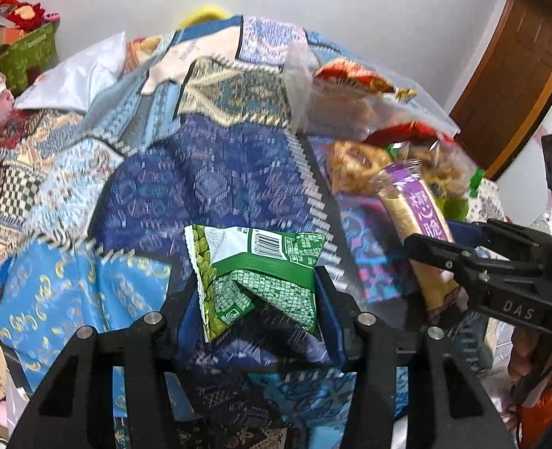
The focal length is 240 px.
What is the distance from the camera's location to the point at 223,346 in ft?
0.41

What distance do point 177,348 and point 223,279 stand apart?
0.04m

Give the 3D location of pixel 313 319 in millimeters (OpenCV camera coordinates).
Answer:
(16, 41, 97)

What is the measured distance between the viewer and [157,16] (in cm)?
83.8

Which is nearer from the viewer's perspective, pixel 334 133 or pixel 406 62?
pixel 334 133

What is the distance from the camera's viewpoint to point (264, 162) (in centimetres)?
23.0

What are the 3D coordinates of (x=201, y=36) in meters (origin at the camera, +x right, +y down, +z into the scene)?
(-0.188, -0.488, 0.473)

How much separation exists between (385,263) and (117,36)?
99.5 cm

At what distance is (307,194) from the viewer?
0.21m

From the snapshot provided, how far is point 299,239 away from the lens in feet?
0.38

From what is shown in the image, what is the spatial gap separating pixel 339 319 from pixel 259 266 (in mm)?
41

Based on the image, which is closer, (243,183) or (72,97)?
(243,183)

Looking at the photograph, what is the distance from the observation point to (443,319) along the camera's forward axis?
0.15 meters

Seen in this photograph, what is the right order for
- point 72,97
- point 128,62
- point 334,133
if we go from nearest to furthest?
point 334,133, point 72,97, point 128,62

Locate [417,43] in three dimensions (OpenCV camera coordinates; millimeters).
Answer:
(1066, -1283, 1170)

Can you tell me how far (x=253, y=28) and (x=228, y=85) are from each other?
27.1cm

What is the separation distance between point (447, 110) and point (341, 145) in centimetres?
234.4

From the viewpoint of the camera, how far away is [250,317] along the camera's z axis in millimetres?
137

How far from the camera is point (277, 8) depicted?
3.153 ft

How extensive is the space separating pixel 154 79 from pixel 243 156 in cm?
24.4

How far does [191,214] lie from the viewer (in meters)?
0.19

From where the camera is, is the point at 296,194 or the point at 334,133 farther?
the point at 334,133

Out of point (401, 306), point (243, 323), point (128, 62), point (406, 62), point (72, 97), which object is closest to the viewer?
point (243, 323)
